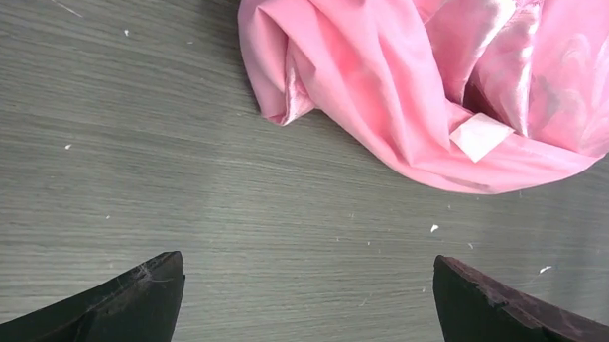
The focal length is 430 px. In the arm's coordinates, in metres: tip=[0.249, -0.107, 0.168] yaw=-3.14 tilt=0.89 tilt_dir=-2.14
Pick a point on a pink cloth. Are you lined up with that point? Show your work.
Pink cloth: pixel (569, 53)
Spot straight below the gripper: (176, 208)
Error right in the picture ~ 0.246 m
Error up in the picture ~ 0.106 m
Picture right, in the arm's axes = (cos(yaw), sin(yaw)) = (cos(-3.14), sin(-3.14)) = (-1.000, -0.002)
Picture up, in the arm's axes = (-sin(yaw), cos(yaw)) = (0.002, -1.000)
Move = error right * picture right + error up * picture up = 0.246 * (-1.000, -0.002) + 0.106 * (0.002, -1.000) = (-0.246, -0.106) m
New position = tip + move = (0.249, -0.107) + (-0.246, -0.106) = (0.003, -0.213) m
Length of the move = sqrt((-0.246)**2 + (-0.106)**2) = 0.268 m
Lined up (within 0.02 m)? 0.268 >= 0.02, so no
